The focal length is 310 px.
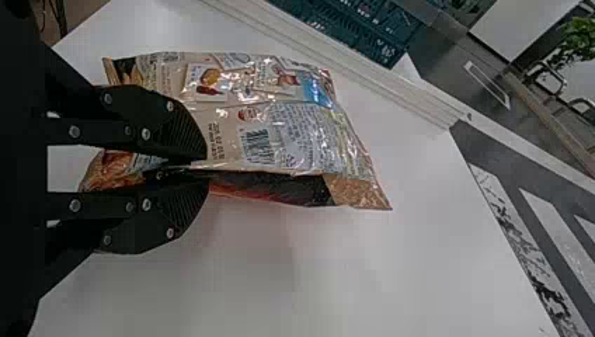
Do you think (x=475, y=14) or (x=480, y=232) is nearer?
(x=480, y=232)

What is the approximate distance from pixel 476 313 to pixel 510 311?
0.064 meters

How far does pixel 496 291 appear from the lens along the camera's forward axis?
1.173 ft

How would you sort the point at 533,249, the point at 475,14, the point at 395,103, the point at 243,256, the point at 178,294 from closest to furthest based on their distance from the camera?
the point at 178,294 < the point at 243,256 < the point at 395,103 < the point at 533,249 < the point at 475,14

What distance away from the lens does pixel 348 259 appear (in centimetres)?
27.7

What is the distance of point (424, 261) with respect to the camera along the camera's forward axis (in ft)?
1.077

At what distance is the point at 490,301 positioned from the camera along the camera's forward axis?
13.42 inches

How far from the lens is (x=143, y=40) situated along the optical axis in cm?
33.9

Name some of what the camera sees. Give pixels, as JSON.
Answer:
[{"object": "barcode", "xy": [256, 146]}]

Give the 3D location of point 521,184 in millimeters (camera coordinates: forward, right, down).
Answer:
(3027, 2192, 175)

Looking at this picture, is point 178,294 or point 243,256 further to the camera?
point 243,256

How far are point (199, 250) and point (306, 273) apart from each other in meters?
0.086

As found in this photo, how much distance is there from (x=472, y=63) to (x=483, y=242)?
24.256ft

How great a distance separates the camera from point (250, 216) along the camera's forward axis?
0.255 metres

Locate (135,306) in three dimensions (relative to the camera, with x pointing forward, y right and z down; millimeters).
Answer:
(175, -97, 81)

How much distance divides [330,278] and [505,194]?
2.988 metres

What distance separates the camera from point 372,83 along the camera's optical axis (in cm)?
55.1

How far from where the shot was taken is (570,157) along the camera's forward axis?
5.286 m
